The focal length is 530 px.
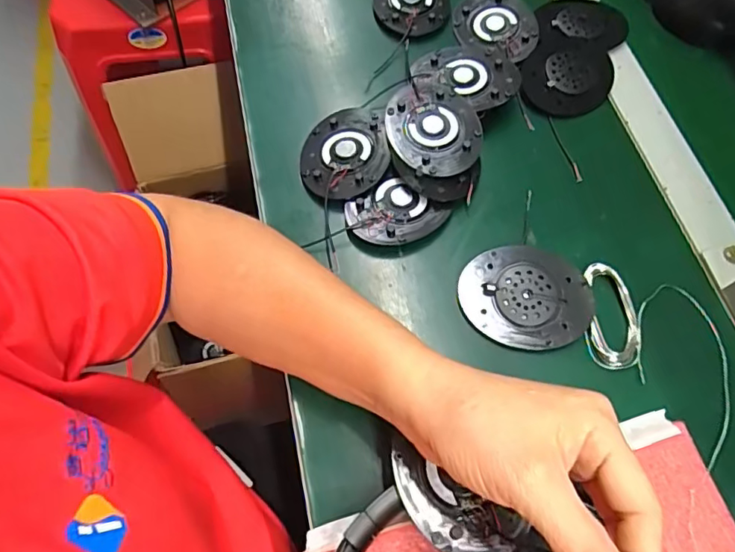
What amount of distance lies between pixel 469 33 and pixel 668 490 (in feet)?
1.229

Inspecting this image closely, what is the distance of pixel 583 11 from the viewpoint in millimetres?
454

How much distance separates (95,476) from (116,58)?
2.702 ft

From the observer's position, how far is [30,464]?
0.726 ft

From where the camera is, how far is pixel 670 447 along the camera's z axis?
1.024 ft

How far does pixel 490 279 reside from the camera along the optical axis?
35.5 centimetres

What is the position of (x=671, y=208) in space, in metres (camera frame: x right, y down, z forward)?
(0.228, -0.051, 0.387)

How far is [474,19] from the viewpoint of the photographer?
1.477 feet

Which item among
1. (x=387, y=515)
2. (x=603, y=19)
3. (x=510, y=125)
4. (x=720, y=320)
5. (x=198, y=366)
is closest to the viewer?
(x=387, y=515)

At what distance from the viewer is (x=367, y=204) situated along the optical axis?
37.8 cm

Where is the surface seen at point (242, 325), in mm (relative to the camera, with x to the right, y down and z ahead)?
(-72, 28, 310)

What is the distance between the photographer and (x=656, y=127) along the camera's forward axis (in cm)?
41.3

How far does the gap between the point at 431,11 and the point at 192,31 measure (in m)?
0.541

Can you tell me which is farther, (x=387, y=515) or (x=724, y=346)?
(x=724, y=346)

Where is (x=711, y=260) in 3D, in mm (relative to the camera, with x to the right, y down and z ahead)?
(244, -11, 367)

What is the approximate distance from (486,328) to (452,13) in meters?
0.285

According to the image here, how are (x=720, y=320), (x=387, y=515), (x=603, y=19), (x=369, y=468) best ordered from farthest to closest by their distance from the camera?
(x=603, y=19), (x=720, y=320), (x=369, y=468), (x=387, y=515)

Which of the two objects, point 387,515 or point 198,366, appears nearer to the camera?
point 387,515

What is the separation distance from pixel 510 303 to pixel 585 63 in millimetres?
226

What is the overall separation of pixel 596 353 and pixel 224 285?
235mm

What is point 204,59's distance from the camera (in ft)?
2.880

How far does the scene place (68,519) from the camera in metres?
0.228
